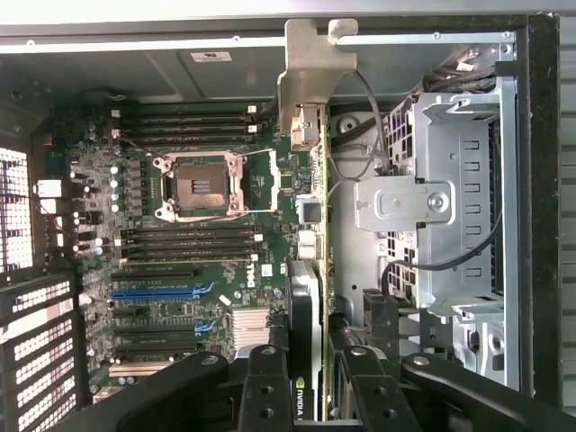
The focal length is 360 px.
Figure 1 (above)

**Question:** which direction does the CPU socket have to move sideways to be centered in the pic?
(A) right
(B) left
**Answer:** (A) right

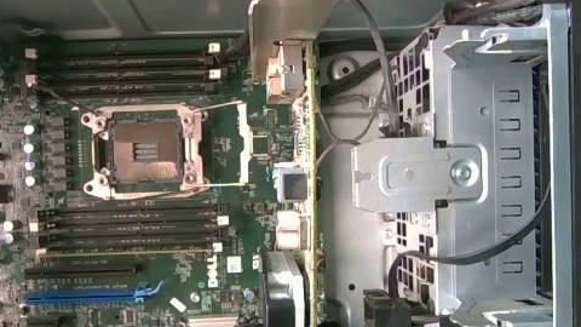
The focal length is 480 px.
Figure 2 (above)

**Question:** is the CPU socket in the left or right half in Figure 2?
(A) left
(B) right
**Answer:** (A) left

